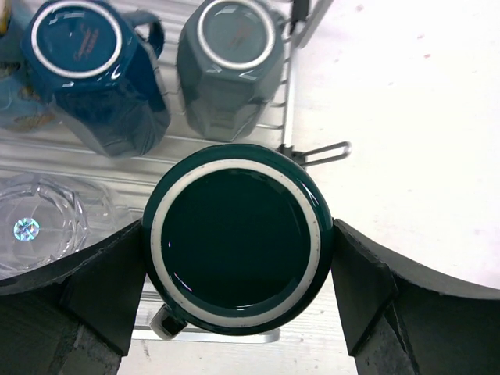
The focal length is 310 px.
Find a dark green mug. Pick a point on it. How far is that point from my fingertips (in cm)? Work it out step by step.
Where the fingertips would meet: at (238, 240), depth ≈ 14.8 cm
Dark green mug: at (238, 233), depth ≈ 12.4 cm
Forward = object depth - fingertip depth = 12.4 - 14.8 = -2.4 cm
Right of the fingertips ≈ 0.2 cm
Down from the fingertips ≈ -0.6 cm
Distance = √(forward² + right² + down²) = √((-2.4)² + 0.2² + (-0.6)²) = 2.5 cm
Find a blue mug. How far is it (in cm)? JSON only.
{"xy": [94, 69], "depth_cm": 16.6}
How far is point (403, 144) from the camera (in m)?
0.37
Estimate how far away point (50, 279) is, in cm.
8.0
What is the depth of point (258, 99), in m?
0.21
